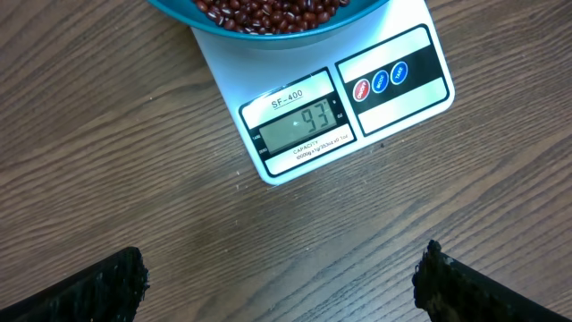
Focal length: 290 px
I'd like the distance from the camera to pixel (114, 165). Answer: It's 22.4 cm away.
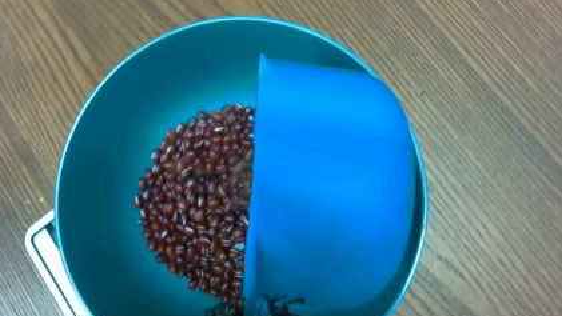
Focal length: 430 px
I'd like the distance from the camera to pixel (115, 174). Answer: It's 23.1 cm away.
